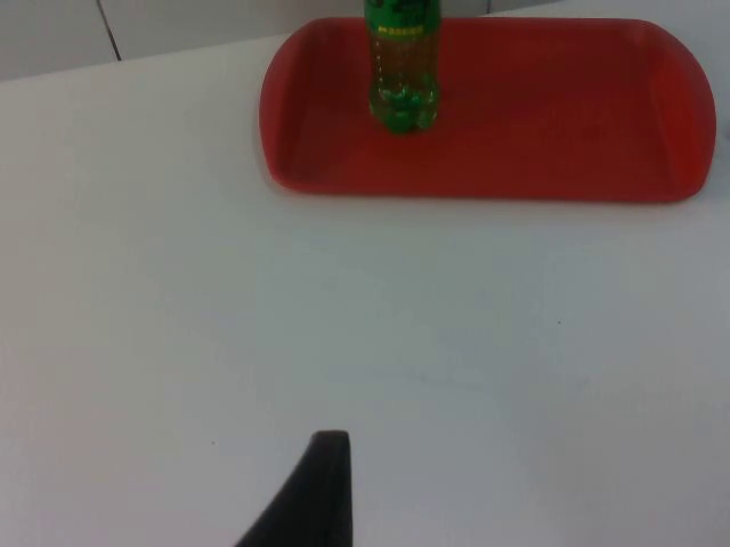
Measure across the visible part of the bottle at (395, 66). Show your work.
Real size: about 5.2 cm
Endpoints: (373, 66), (436, 66)
Apparent size = 436 - 373 = 63 px
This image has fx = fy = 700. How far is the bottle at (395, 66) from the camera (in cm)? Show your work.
Depth = focal length * real size / apparent size = 700 * 5.2 / 63 = 57.8 cm
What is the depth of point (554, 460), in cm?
42.5
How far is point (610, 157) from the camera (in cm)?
58.9
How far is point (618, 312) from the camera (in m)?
0.493
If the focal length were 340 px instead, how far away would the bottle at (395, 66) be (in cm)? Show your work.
Depth = focal length * real size / apparent size = 340 * 5.2 / 63 = 28.1 cm
